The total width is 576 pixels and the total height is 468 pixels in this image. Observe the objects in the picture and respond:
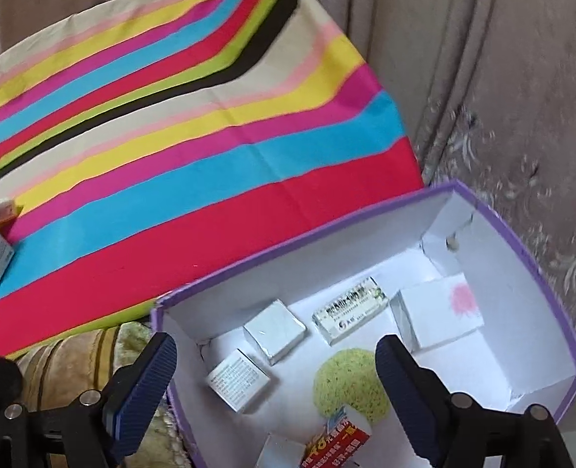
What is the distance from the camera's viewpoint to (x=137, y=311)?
190 mm

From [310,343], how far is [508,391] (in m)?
0.243

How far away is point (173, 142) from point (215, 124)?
0.172ft

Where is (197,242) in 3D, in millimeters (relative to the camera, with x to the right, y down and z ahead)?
(-69, 6, 224)

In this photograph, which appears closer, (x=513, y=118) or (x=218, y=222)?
(x=218, y=222)

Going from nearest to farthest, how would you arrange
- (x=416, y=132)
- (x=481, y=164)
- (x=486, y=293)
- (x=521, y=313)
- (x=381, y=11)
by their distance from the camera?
(x=521, y=313), (x=486, y=293), (x=381, y=11), (x=481, y=164), (x=416, y=132)

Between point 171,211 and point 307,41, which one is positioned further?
point 307,41

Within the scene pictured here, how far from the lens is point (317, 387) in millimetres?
249

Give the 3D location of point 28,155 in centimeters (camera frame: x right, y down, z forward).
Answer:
(-38.2, -12.7, 31.6)

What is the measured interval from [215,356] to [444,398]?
238 mm

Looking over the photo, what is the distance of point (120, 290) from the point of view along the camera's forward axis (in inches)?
7.72

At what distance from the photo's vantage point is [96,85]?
16.29 inches

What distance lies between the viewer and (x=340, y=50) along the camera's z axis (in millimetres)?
311

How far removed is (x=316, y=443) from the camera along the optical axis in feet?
0.629

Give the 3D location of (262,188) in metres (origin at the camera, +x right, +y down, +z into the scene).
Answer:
(-0.022, -0.039, 0.259)

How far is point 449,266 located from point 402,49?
0.640 meters

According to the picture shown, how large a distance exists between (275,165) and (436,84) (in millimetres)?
798

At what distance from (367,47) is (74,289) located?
703mm

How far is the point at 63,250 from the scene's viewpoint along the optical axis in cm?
21.6

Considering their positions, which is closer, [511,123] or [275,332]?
[275,332]

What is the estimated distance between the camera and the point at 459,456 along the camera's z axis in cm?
4.7

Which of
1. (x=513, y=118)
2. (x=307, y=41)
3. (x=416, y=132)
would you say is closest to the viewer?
(x=307, y=41)

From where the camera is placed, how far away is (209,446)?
0.153m
